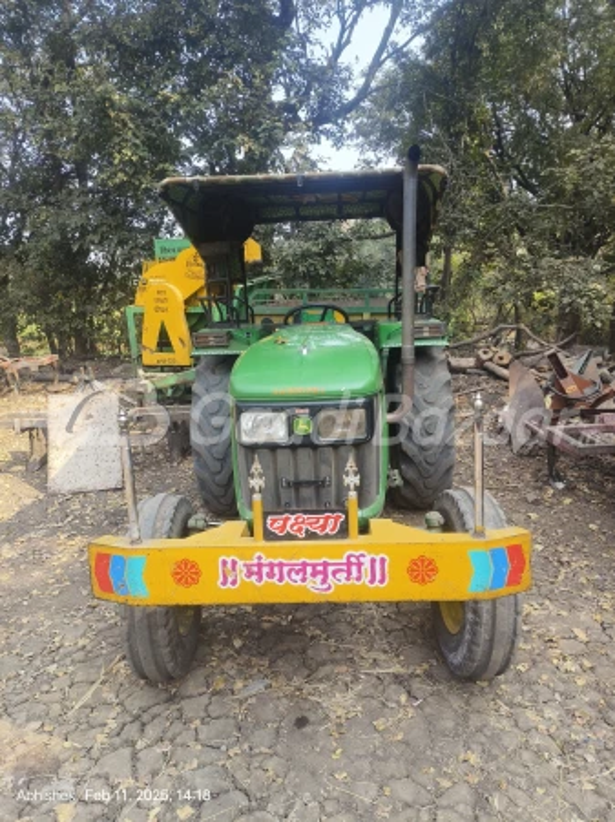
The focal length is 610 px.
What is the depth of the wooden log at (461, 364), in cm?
820.7
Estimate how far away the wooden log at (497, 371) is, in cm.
786.7
